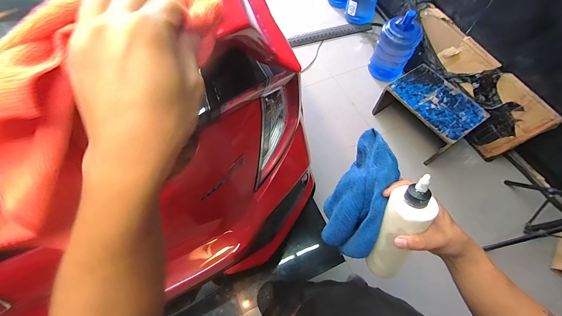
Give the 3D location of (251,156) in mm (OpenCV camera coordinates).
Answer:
(-108, -5, 888)

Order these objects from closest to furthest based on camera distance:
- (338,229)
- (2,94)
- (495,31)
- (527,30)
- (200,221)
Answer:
(2,94)
(338,229)
(200,221)
(527,30)
(495,31)

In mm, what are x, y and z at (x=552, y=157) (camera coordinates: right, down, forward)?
(1445, -1, 1308)

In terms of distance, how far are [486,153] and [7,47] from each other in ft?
6.472

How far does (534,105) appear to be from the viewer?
1.258 m

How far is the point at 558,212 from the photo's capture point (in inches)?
51.41

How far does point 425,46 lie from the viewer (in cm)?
168.8

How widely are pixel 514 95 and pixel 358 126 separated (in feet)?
2.813

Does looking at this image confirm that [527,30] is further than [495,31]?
No

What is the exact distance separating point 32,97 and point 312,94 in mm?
1849

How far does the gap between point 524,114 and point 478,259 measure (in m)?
1.431

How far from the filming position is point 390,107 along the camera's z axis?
163.4 cm

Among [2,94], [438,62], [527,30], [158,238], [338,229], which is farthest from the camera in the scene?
[438,62]

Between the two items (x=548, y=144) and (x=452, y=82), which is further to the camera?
(x=452, y=82)

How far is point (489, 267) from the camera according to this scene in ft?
1.143

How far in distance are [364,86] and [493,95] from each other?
2.443 ft

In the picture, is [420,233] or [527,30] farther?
[527,30]

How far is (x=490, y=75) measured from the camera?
1405 mm

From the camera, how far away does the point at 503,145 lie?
1.431 metres

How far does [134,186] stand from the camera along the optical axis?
0.540 feet

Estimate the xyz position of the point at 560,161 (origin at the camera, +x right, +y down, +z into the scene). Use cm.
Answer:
(145.8, 2.0, 128.5)

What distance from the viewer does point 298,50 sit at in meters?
2.117

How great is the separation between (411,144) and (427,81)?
1.367 ft
